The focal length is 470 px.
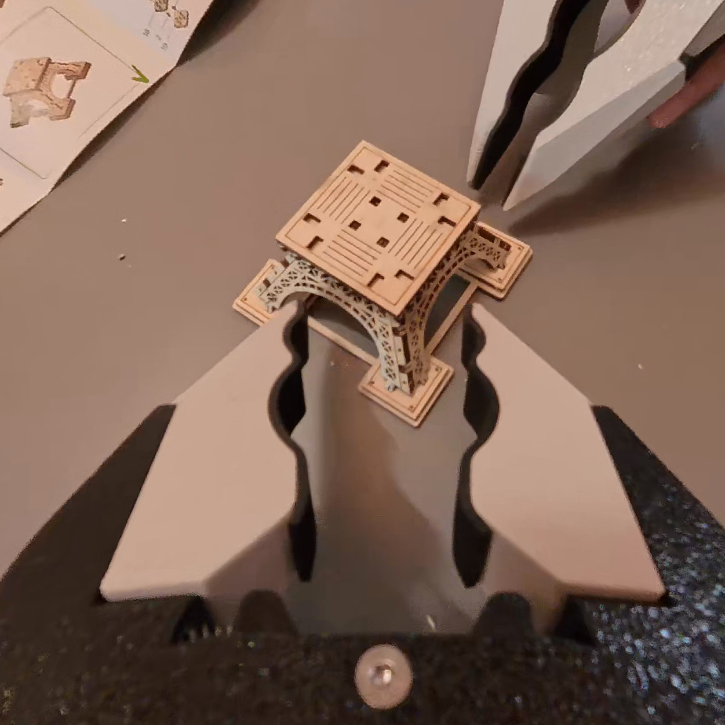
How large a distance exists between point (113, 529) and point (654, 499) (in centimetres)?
8.3

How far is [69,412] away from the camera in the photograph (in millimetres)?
175

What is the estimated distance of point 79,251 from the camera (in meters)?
0.199

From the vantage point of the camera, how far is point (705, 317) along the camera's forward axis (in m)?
0.166

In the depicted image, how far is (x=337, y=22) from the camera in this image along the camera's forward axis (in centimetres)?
23.3

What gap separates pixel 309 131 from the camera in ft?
0.694

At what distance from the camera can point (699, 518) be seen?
0.069 metres

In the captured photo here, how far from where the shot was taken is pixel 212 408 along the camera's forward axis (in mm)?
94

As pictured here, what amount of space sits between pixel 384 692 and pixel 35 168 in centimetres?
24.7

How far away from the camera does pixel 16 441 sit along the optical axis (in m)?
0.173

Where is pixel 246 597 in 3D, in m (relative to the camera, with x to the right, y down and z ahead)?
(-0.016, 0.033, 0.067)

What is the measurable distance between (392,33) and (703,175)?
0.521ft

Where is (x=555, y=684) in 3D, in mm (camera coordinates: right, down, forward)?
(21, 34, 49)

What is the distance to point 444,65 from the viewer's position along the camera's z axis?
21.8 cm

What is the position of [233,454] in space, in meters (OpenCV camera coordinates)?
(-0.022, 0.016, 0.084)
